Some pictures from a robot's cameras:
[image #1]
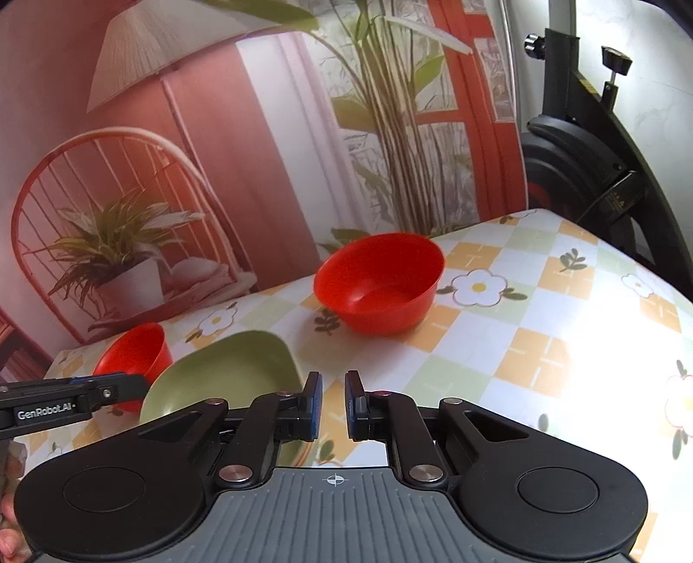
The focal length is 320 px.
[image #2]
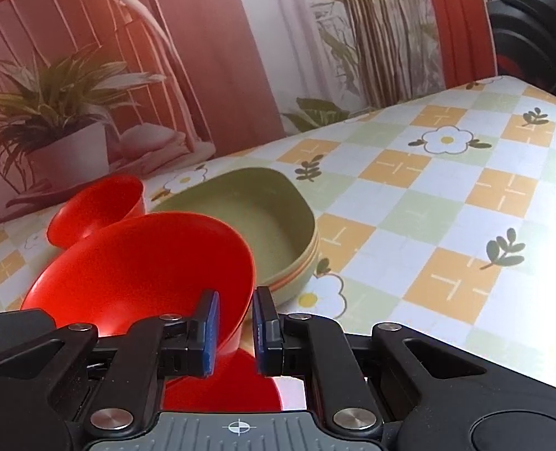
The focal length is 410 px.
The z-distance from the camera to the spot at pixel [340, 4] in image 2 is 21 inches.
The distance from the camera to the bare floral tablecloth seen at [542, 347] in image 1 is 9 inches.
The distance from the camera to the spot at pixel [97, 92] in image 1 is 11 inches.
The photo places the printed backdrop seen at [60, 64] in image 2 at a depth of 20 inches.
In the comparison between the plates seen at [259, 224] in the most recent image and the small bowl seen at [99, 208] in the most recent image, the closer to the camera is the plates.
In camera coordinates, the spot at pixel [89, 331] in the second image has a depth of 4 inches.
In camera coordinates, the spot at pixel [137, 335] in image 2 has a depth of 4 inches.
